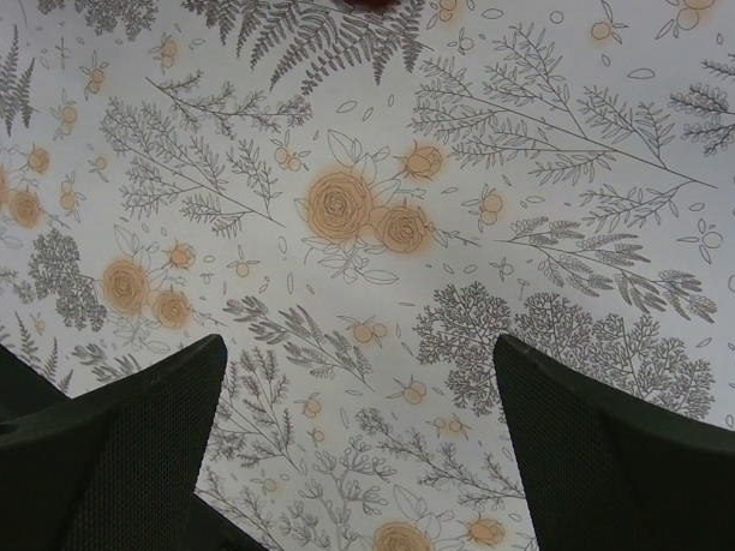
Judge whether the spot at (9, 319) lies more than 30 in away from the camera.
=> no
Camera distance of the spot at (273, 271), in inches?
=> 12 in
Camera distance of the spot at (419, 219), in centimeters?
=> 27 cm
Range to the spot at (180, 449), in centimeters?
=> 11 cm
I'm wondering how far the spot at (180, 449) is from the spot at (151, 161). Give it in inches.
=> 10 in
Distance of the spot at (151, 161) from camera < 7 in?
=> no
